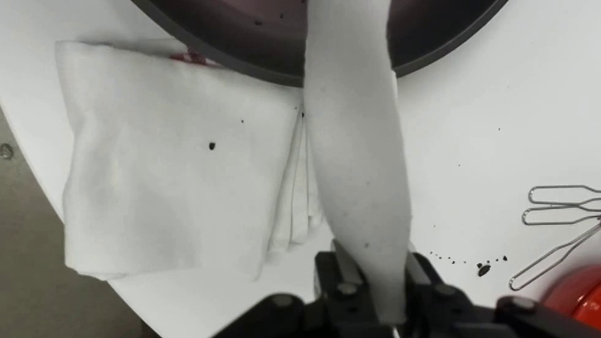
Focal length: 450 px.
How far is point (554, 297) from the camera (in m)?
0.421
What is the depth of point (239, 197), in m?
0.313
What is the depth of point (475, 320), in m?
0.117
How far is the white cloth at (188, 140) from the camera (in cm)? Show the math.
Physical size ≈ 13.5 cm
Endpoints: (187, 63), (190, 268)
Size in pixels = sqrt((190 - 187)^2 + (268 - 63)^2) = 205 px
Distance from the camera = focal length * physical size / size in pixels = 450 * 13.5 / 205 = 29.6 cm
